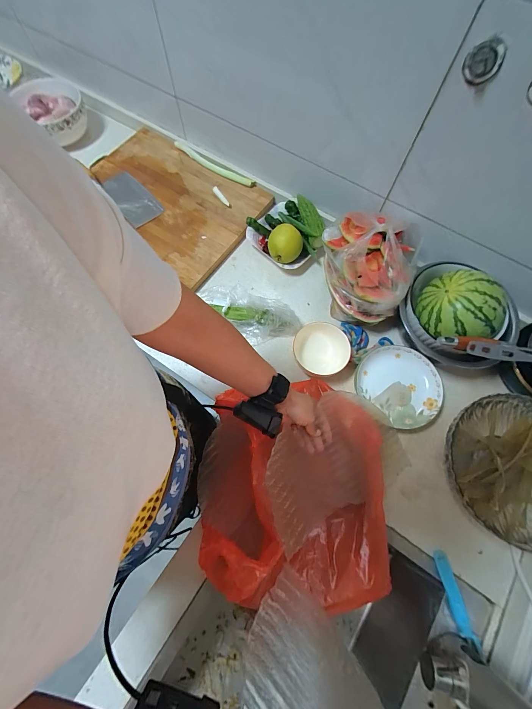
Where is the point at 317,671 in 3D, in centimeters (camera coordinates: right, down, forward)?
(5.3, 32.4, 29.0)

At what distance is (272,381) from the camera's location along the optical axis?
0.450 m

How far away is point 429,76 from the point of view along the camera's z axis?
0.545 m

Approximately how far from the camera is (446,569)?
509 millimetres

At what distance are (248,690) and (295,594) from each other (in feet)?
0.302

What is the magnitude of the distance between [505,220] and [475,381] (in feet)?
1.090

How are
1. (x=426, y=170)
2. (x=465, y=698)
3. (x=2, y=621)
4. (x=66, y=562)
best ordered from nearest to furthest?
(x=2, y=621) < (x=66, y=562) < (x=465, y=698) < (x=426, y=170)

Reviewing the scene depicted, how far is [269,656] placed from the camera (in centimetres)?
30.5

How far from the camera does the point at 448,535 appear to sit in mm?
532

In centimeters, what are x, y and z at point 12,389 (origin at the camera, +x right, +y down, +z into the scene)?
(-14.0, 1.9, 15.7)

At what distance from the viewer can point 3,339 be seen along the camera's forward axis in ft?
0.493

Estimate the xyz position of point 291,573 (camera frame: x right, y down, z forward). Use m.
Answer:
(0.033, 0.278, 0.361)

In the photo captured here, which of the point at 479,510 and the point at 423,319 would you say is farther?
the point at 423,319

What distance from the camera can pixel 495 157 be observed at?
50.3 cm

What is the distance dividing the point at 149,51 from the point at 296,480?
100.9 cm

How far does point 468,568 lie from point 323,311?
0.568 meters

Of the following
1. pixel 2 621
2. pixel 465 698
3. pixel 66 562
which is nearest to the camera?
pixel 2 621

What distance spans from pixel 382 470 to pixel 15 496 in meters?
0.544

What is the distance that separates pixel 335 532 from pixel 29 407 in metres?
0.520

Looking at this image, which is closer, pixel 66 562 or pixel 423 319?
pixel 66 562

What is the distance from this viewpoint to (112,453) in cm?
20.1

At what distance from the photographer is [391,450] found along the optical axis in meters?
0.551

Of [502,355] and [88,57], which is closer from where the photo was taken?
[502,355]
